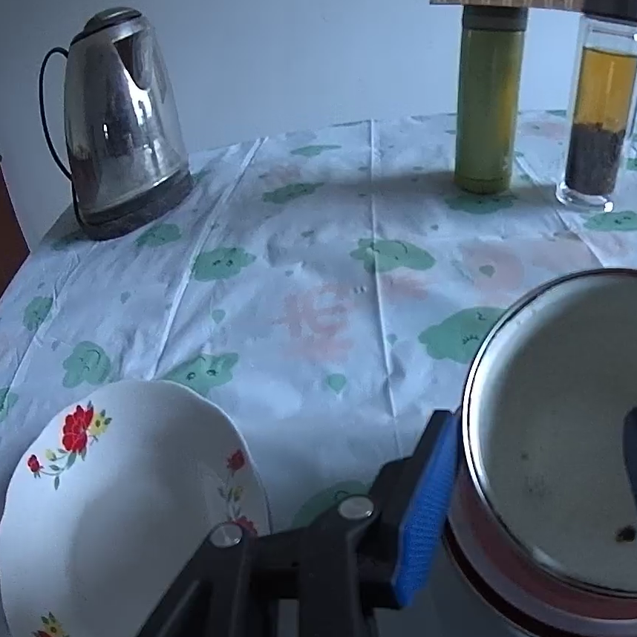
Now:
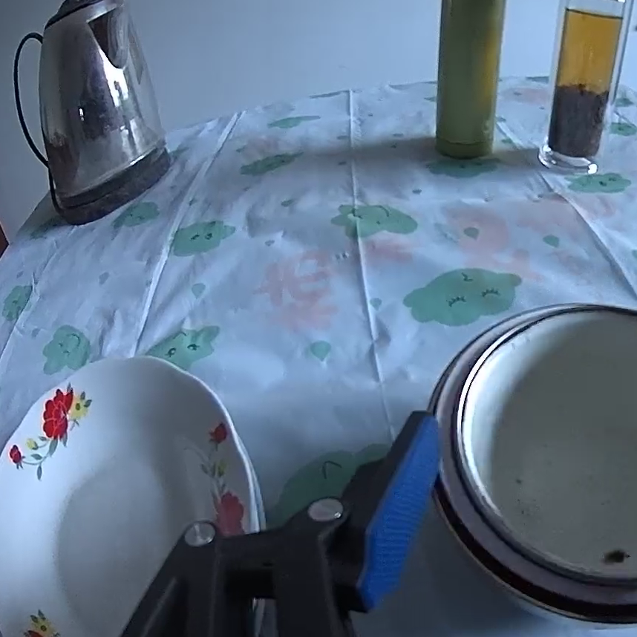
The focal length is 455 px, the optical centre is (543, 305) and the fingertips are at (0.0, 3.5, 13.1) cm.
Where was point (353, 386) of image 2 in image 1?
[367, 419]
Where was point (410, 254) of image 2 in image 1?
[427, 291]
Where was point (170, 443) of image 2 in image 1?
[188, 466]
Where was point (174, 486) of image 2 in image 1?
[191, 507]
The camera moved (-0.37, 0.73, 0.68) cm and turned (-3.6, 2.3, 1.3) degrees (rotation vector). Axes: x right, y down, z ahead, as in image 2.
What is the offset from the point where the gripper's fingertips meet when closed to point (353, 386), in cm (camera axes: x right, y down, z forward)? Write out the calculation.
In image 1: (367, 419)
Lens distortion: too large to triangulate
Estimated depth ≈ 21.5 cm
Right of the camera ≈ -9.7 cm
Down from the camera ≈ 4.1 cm
Offset = (right, down, depth) - fingertips = (-9.7, 4.1, 21.5) - (0.0, 3.5, 13.1) = (-9.7, 0.6, 8.4) cm
Between the fingers? no
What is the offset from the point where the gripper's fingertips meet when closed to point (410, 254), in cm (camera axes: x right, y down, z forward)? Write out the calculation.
In image 1: (427, 291)
Lens distortion: too large to triangulate
Estimated depth ≈ 29.8 cm
Right of the camera ≈ -9.0 cm
Down from the camera ≈ -3.5 cm
Offset = (right, down, depth) - fingertips = (-9.0, -3.5, 29.8) - (0.0, 3.5, 13.1) = (-9.0, -7.0, 16.7) cm
Between the fingers? no
